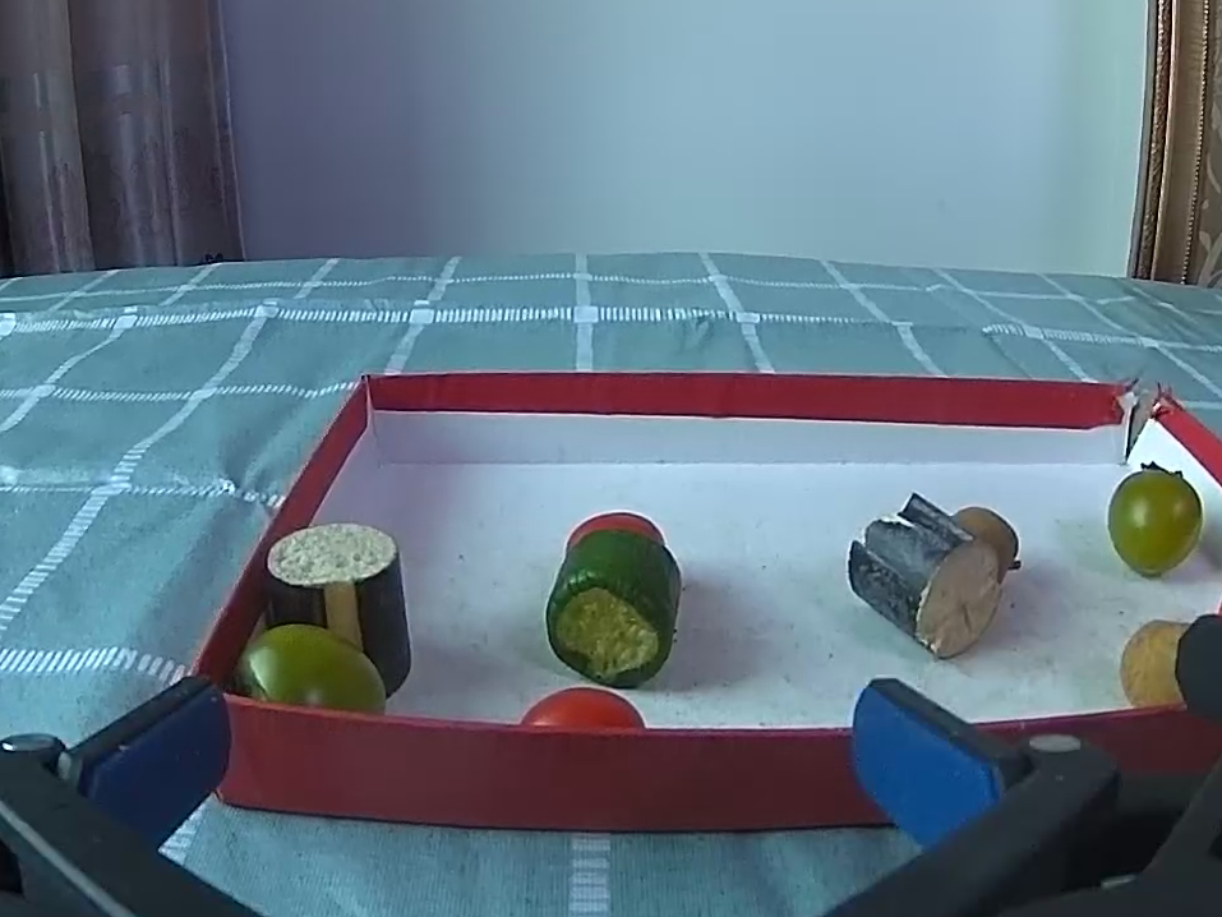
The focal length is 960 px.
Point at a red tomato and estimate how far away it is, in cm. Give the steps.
Position in the image: (572, 709)
Endpoints: (534, 706), (636, 709)
Apparent size = sqrt((636 - 534)**2 + (709 - 706)**2) = 102 px
Real size ~ 2.1 cm
Depth = focal length * real size / apparent size = 960 * 2.1 / 102 = 19.8 cm
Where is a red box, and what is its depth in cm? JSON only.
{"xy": [474, 468], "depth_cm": 34.8}
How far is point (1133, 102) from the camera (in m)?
0.929
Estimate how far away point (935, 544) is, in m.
0.238
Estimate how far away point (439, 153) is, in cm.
122.3
